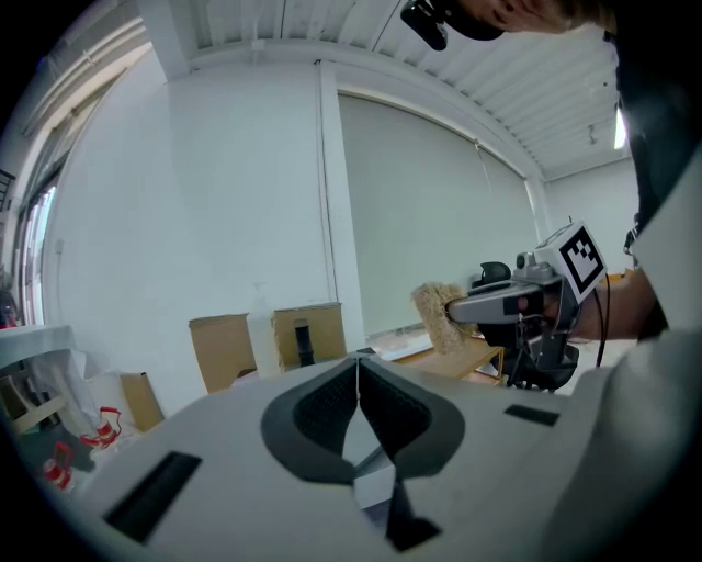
Q: Which one is closer to the lens, pixel column 414, row 142 or pixel column 342, row 237, in this image?
A: pixel column 342, row 237
Q: Report the depth difference of pixel column 319, row 178 with respect to pixel column 233, row 339. I need it in millimetres. Number only.
A: 156
Q: So which is further, pixel column 440, row 294 or pixel column 410, row 198?
A: pixel column 410, row 198
Q: How far is pixel column 414, row 142 from pixel column 319, row 178 in millimetres? Number only.
A: 1085
Q: i need the depth for pixel column 498, row 269
I need it in millimetres. Number only.
A: 1097
